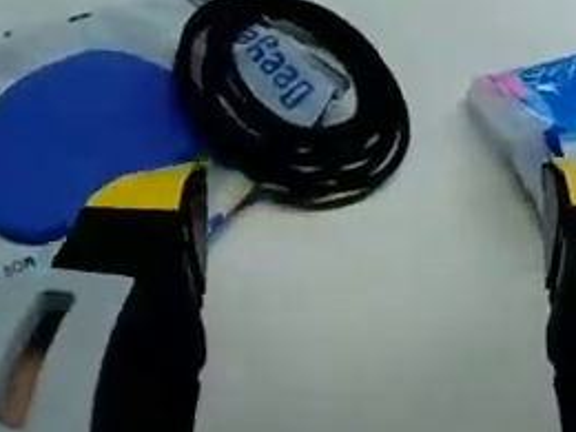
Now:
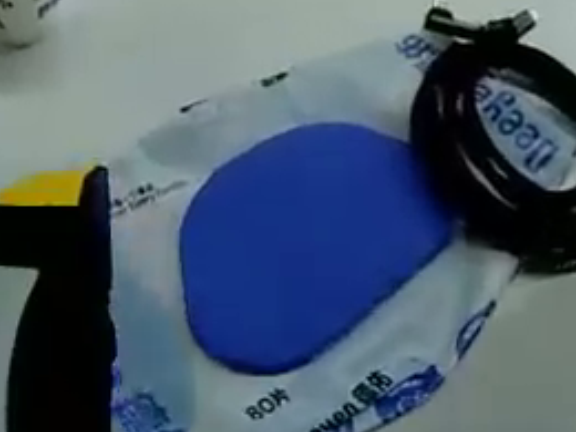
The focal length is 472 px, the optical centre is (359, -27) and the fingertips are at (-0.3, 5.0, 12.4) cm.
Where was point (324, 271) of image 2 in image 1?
[79, 163]
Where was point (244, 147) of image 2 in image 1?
[42, 64]
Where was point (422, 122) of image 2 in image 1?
[183, 56]
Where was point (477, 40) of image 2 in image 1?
out of view
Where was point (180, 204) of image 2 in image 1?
out of view
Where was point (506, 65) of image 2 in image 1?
[283, 17]
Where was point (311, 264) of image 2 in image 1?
[70, 156]
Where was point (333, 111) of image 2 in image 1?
[116, 42]
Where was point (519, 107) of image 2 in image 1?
[281, 51]
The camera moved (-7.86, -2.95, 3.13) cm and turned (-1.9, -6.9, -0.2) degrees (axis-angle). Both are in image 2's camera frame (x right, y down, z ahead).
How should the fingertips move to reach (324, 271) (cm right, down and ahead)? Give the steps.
In image 1: (79, 163)
Lens distortion: too large to triangulate
Depth ~ 13.1 cm
Right of the camera ~ -1.1 cm
Down from the camera ~ 9.7 cm
From the fingertips = (right, down, depth) - fingertips = (-1.1, 9.7, 13.1) - (-0.3, 5.0, 12.4) = (-0.8, 4.7, 0.7) cm
If I closed now, would that point be between the fingertips? no
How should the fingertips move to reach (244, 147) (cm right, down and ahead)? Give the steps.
In image 1: (42, 64)
Lens distortion: too large to triangulate
Depth ~ 16.2 cm
Right of the camera ~ -4.2 cm
Down from the camera ~ 6.4 cm
From the fingertips = (right, down, depth) - fingertips = (-4.2, 6.4, 16.2) - (-0.3, 5.0, 12.4) = (-3.9, 1.4, 3.8) cm
If I closed now, would that point be between the fingertips? no
